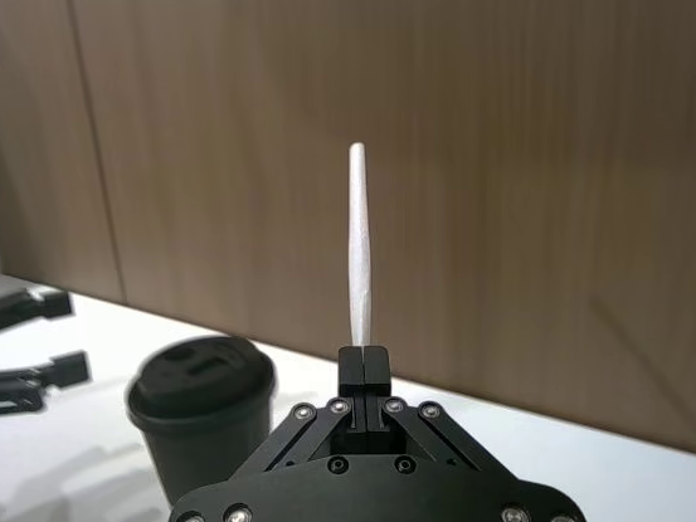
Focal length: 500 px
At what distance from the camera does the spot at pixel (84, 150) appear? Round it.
23 in
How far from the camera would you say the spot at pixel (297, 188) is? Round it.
18 in
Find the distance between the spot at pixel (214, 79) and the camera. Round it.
18 in
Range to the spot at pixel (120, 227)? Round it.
24 in
